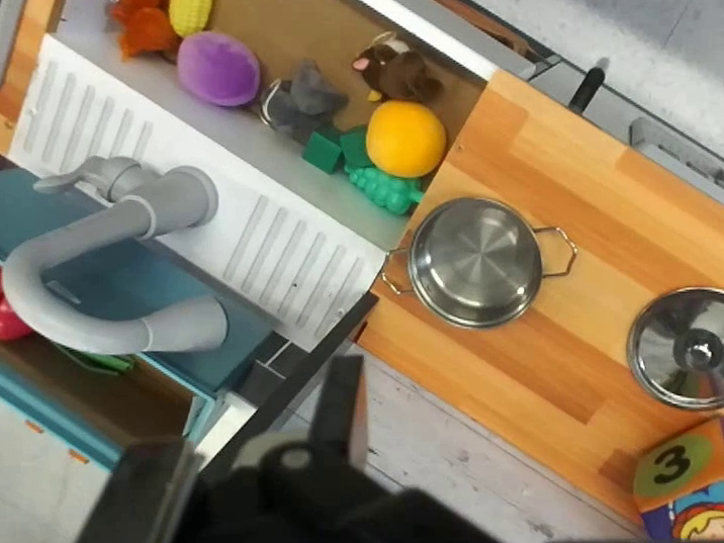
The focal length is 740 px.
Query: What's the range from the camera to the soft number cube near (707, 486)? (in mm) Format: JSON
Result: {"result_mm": 465}
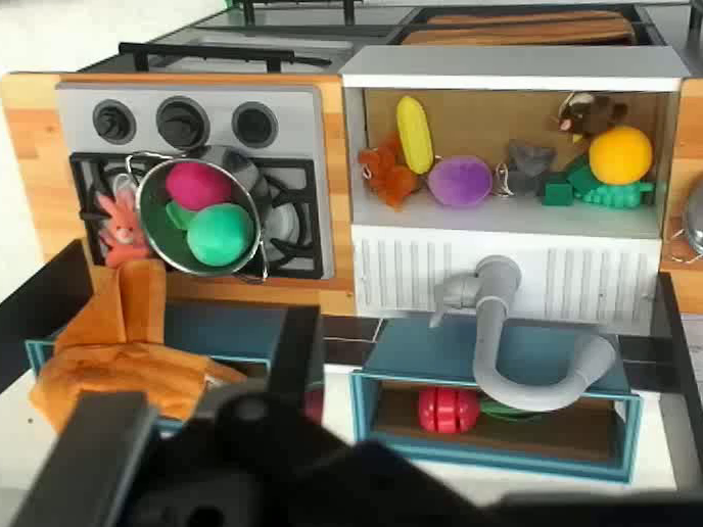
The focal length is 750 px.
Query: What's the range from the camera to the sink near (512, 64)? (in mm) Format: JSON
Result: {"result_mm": 796}
